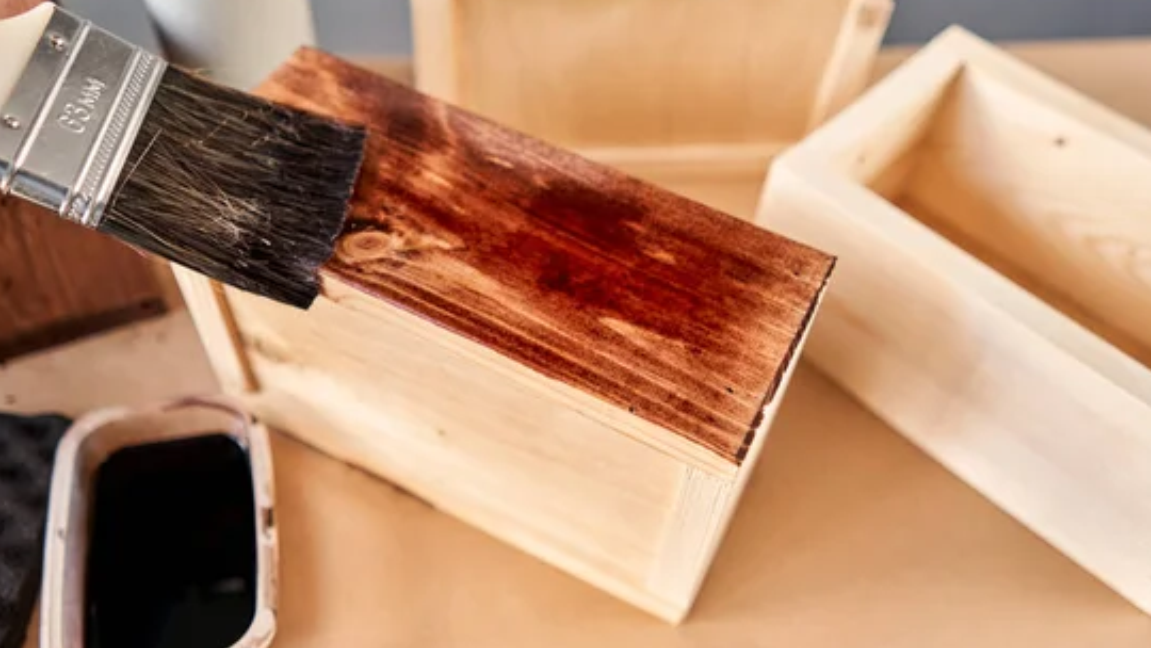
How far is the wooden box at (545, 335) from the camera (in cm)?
49.2
